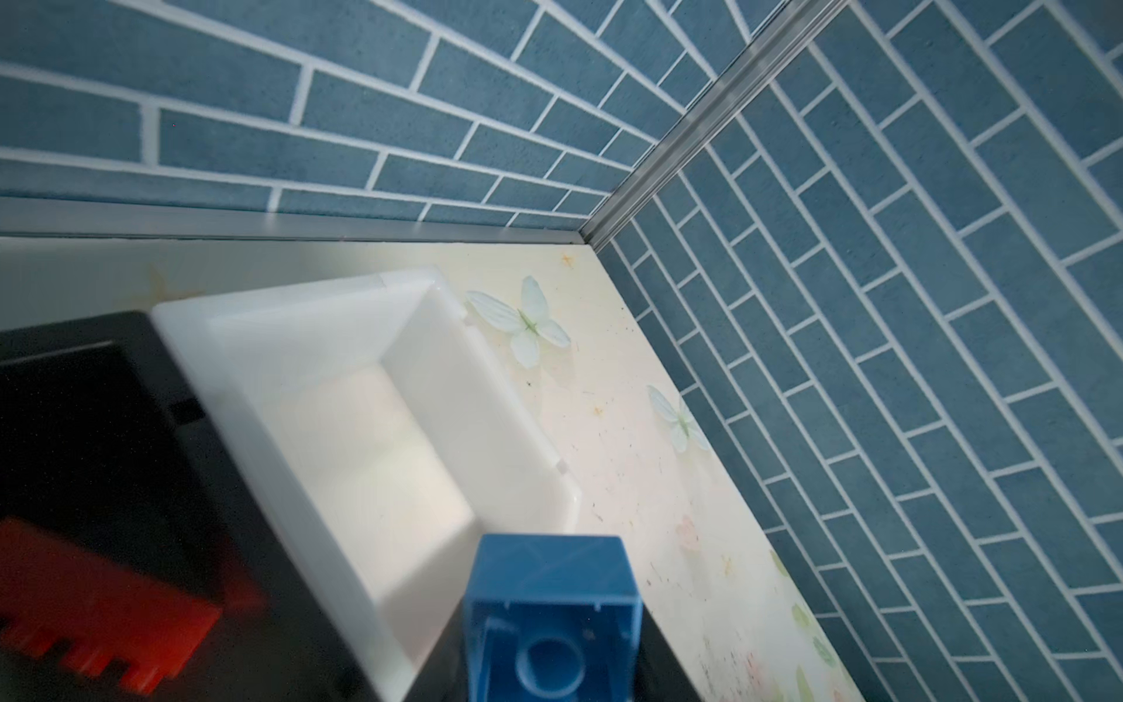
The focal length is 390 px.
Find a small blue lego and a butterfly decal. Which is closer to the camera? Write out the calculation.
Small blue lego: at (551, 595), depth ≈ 7.0 cm
Butterfly decal: at (528, 323), depth ≈ 37.6 cm
Compare the depths: 7.0 < 37.6
Answer: small blue lego
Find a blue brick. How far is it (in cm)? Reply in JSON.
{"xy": [1000, 449], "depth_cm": 40.3}
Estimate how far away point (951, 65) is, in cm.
36.7
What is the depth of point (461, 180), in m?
0.35
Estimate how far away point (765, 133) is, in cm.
45.9
